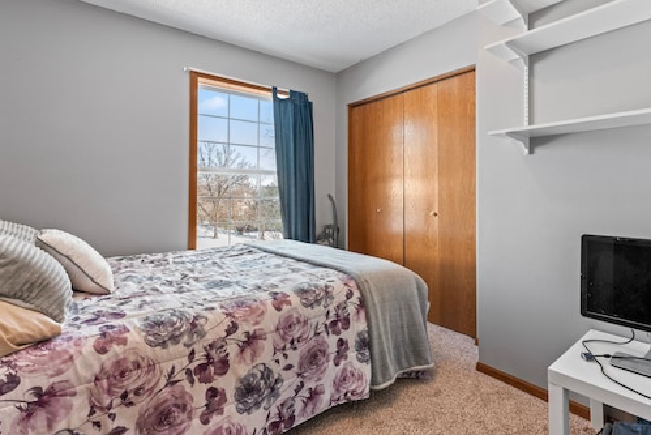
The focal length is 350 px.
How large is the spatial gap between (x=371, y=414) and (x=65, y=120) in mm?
2762

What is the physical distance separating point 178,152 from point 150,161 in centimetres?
22

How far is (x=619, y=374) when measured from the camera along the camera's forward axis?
1179 millimetres

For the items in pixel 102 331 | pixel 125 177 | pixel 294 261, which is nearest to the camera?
pixel 102 331

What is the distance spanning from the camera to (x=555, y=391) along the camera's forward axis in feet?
4.04

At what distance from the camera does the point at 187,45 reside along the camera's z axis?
3031mm

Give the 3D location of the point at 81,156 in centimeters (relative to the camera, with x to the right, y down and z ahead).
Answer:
(-172, -45, 269)

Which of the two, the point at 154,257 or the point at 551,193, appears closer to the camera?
the point at 551,193

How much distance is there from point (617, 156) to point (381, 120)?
7.25 feet

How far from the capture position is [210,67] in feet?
10.3

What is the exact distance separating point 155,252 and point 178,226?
0.26m

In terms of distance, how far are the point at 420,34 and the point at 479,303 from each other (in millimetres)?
2263

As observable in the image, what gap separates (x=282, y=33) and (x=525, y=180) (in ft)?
7.57

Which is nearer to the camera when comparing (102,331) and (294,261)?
(102,331)

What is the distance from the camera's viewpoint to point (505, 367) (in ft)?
6.78

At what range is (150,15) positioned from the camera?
109 inches

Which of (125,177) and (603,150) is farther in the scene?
(125,177)

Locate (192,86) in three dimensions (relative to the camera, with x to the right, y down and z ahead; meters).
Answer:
(-1.11, -1.12, 3.07)

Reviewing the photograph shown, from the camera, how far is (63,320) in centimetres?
137

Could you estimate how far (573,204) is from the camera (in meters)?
1.69

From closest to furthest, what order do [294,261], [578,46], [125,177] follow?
[578,46], [294,261], [125,177]

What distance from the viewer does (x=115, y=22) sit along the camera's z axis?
8.99 ft

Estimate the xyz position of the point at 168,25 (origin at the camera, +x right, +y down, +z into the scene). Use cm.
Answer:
(-126, -157, 293)
